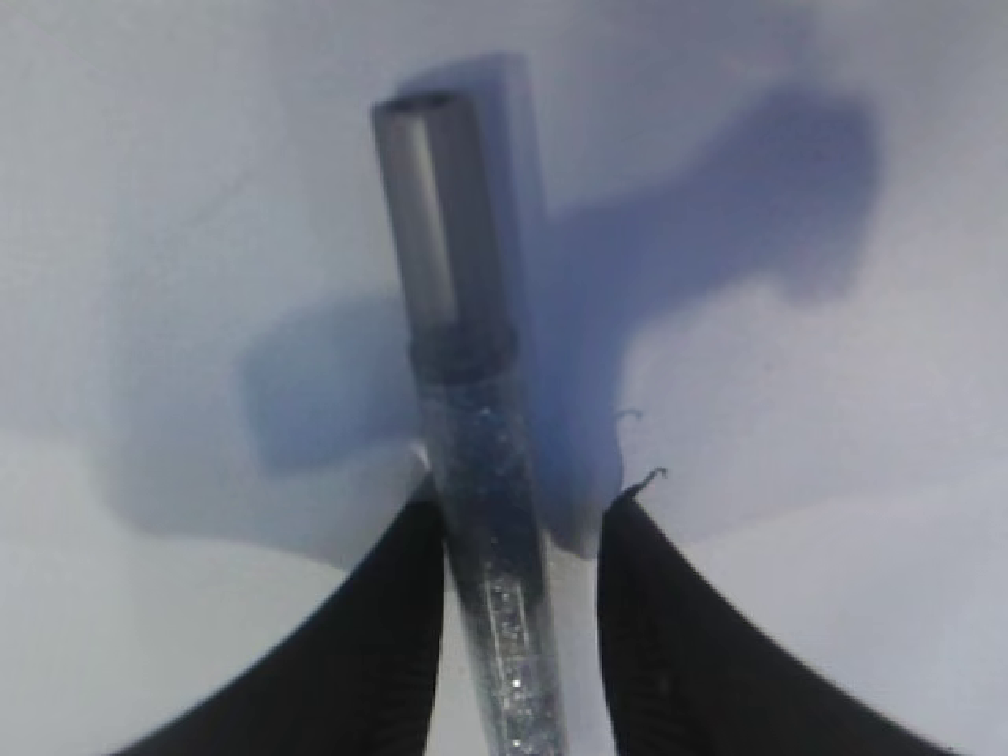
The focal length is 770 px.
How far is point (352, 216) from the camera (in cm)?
9.3
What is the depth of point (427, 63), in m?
0.087
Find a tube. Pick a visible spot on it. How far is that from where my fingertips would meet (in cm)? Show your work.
Where the fingertips would meet: pixel (519, 556), depth: about 12.0 cm
Tube: pixel (485, 522), depth: about 10.7 cm
Forward = object depth - fingertip depth = 10.7 - 12.0 = -1.3 cm
Right of the fingertips: about -0.5 cm
Down from the fingertips: about -0.8 cm
Total distance = sqrt(forward^2 + right^2 + down^2) = sqrt((-1.3)^2 + (-0.5)^2 + (-0.8)^2) = 1.6 cm
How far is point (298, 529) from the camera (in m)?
0.114
